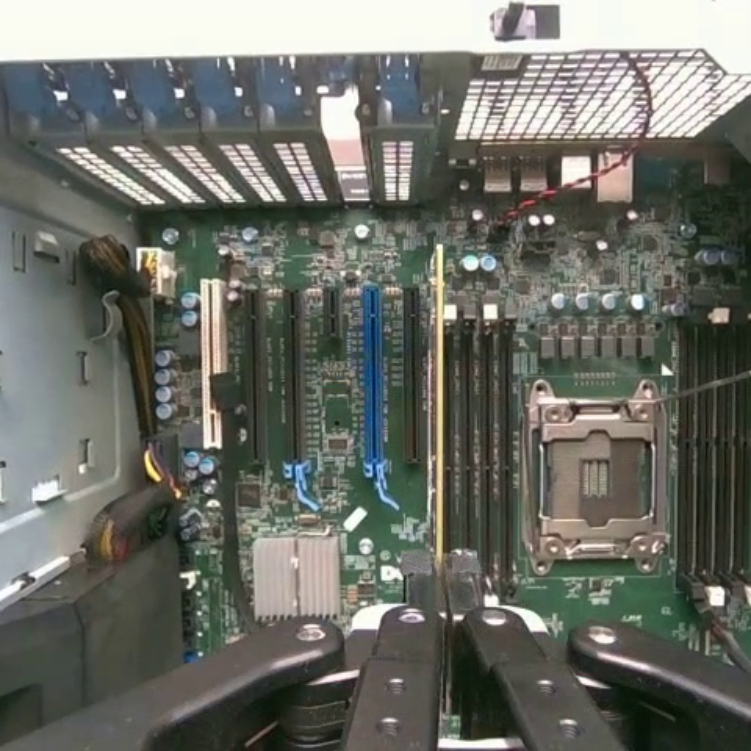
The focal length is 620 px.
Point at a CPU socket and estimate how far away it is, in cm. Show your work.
Position in the image: (593, 452)
Endpoints: (593, 399), (595, 558)
Size in the image = √((595 - 593)² + (558 - 399)²) = 159 px
Actual size ≈ 8.4 cm
Distance = focal length × actual size / size in the image = 620 × 8.4 / 159 = 32.8 cm
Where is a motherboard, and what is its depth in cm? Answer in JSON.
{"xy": [531, 391], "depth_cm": 32.2}
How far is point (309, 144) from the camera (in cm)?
22.8
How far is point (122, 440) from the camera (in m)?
0.30
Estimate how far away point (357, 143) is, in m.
0.23
